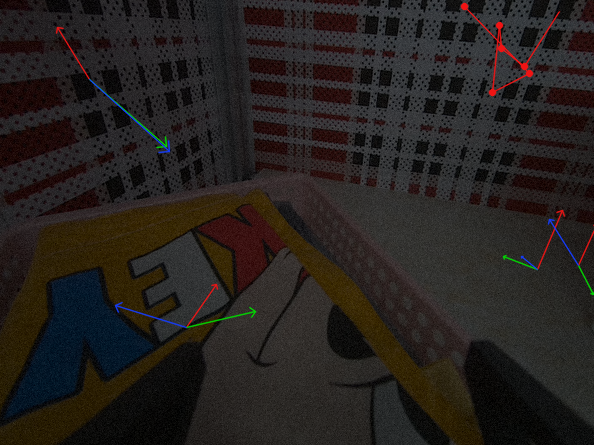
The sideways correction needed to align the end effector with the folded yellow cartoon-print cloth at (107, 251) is 155 mm to the left.
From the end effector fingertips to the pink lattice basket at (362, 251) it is 151 mm.
